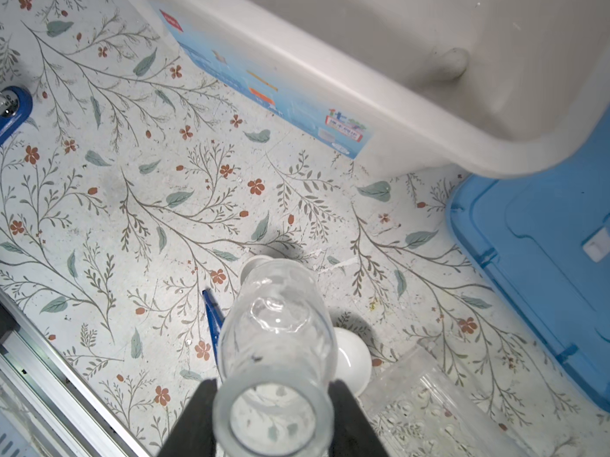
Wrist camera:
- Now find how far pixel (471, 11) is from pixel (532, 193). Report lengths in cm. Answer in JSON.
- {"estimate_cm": 17.5}
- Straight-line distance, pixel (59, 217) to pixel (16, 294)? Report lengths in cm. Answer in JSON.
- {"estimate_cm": 9.5}
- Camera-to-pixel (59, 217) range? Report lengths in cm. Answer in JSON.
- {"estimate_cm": 29.6}
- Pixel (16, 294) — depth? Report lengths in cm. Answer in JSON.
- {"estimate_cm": 29.3}
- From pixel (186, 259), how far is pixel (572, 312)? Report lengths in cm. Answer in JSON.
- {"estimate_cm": 37.3}
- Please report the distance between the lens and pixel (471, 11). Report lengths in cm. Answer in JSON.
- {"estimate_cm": 30.4}
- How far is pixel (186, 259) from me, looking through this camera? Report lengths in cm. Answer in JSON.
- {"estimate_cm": 29.8}
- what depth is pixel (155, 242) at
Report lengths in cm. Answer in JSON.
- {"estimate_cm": 29.8}
